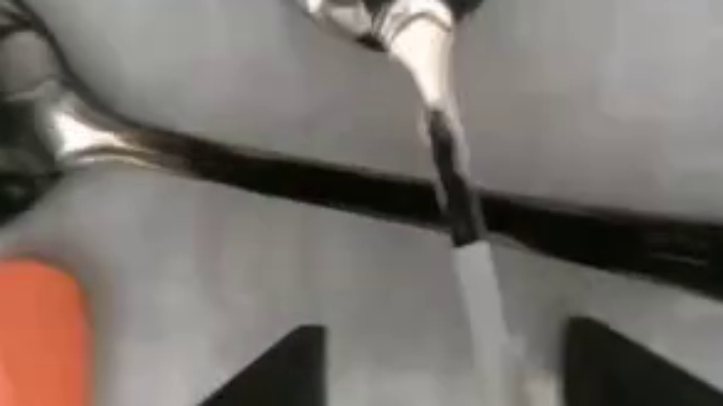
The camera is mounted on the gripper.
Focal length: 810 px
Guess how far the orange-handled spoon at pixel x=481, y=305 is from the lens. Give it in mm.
~106 mm.
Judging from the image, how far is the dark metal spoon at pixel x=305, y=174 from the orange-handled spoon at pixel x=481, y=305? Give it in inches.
~1.1 in.
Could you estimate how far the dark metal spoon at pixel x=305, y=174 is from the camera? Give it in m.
~0.107 m.
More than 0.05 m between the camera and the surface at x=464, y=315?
Yep.
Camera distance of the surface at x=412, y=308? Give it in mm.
~112 mm.
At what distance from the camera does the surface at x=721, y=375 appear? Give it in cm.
~11.6 cm.
